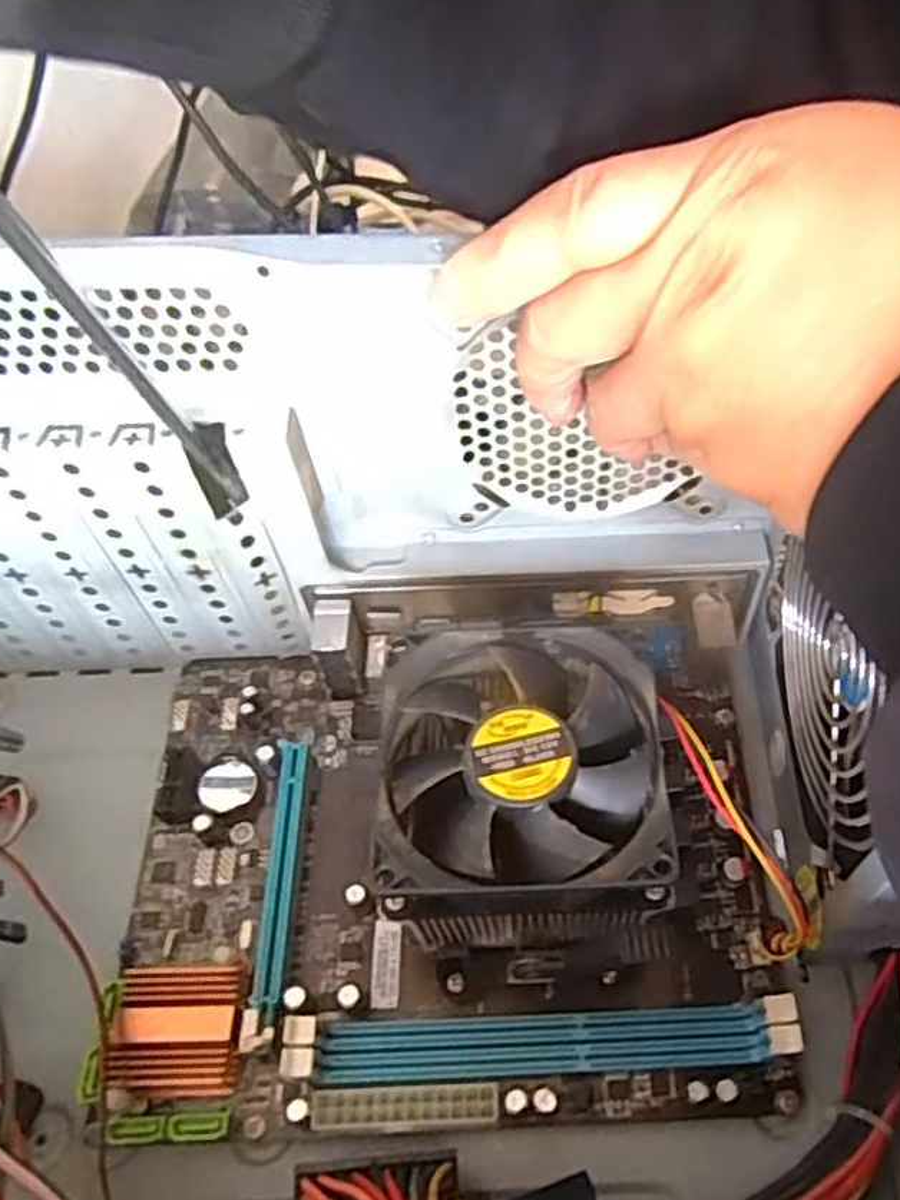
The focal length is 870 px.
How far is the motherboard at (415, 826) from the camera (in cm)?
26.8
